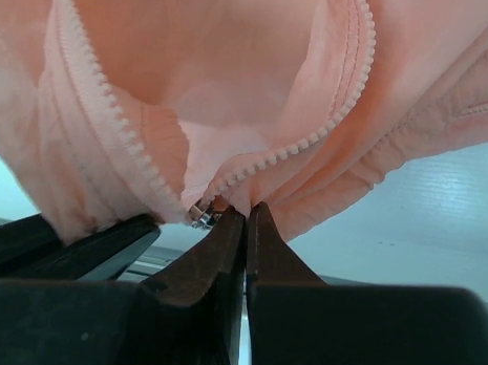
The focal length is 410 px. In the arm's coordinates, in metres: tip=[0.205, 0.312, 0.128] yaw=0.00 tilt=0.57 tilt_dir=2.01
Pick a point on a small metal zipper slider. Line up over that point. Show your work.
Small metal zipper slider: pixel (204, 219)
Spot straight below the gripper: (305, 128)
Offset right in the image ≈ -0.009 m
Offset up in the image ≈ 0.005 m (as if seen from straight overhead; perspective puts the point's pixel below the landing spot)
Image right, in the arm's axes = (cos(yaw), sin(yaw)) = (cos(0.00), sin(0.00)) = (1.000, 0.000)
Image up, in the arm's axes = (-sin(yaw), cos(yaw)) = (0.000, 1.000)
Move = offset right × image right + offset up × image up = -0.009 × (1.000, 0.000) + 0.005 × (0.000, 1.000) = (-0.009, 0.005) m
New position = tip + move = (0.205, 0.312) + (-0.009, 0.005) = (0.196, 0.317) m
Distance to move = √((-0.009)² + 0.005²) = 0.010 m
Lined up before moving (within 0.02 m)? 0.010 < 0.02, so yes
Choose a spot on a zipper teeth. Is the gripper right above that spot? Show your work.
Zipper teeth: pixel (280, 154)
Spot straight below the gripper: (305, 128)
Offset right in the image ≈ 0.012 m (as if seen from straight overhead; perspective puts the point's pixel left of the landing spot)
Offset up in the image ≈ 0.024 m (as if seen from straight overhead; perspective puts the point's pixel below the landing spot)
Image right, in the arm's axes = (cos(yaw), sin(yaw)) = (cos(0.00), sin(0.00)) = (1.000, 0.000)
Image up, in the arm's axes = (-sin(yaw), cos(yaw)) = (0.000, 1.000)
Move = offset right × image right + offset up × image up = 0.012 × (1.000, 0.000) + 0.024 × (0.000, 1.000) = (0.012, 0.024) m
New position = tip + move = (0.205, 0.312) + (0.012, 0.024) = (0.217, 0.336) m
Distance to move = √(0.012² + 0.024²) = 0.027 m
Lined up (within 0.02 m)? 0.027 ≥ 0.02, so no
